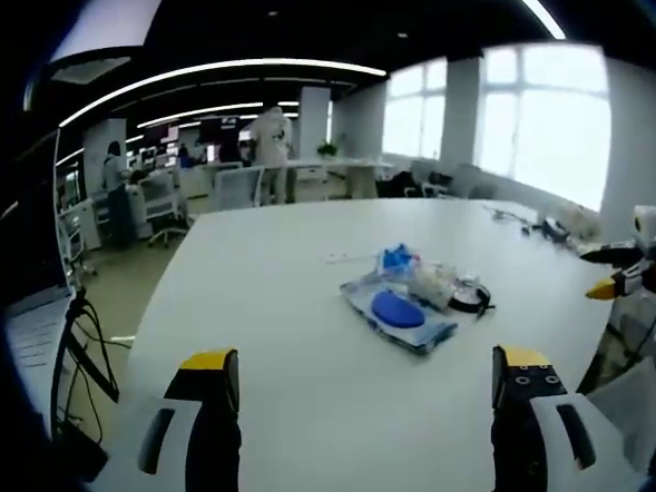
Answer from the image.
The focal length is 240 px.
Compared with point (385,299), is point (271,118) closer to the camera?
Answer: no
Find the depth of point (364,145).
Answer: 5.0 metres
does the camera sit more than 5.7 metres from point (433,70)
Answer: no
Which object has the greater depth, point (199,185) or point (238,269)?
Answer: point (199,185)
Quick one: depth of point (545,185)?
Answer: 1.5 metres
